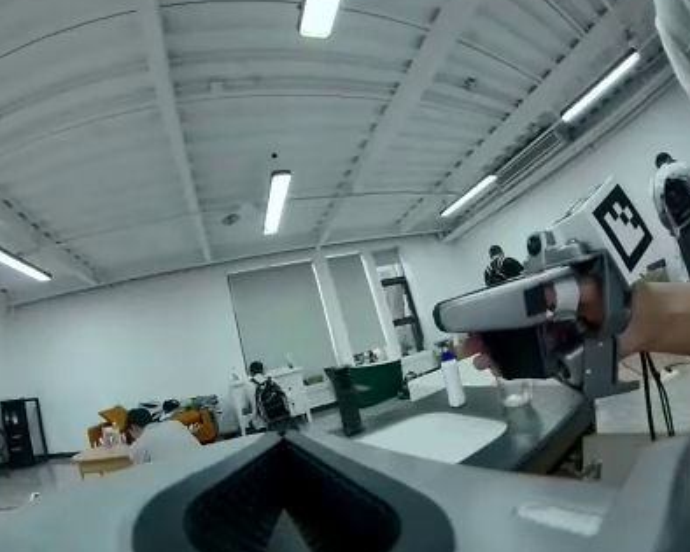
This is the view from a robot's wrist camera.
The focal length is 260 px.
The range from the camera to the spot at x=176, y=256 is 359 centimeters.
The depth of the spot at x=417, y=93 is 211 centimeters.
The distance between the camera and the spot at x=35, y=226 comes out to 163 centimeters.
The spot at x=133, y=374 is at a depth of 294 centimeters.
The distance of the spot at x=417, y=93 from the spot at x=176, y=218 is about 282 centimeters.
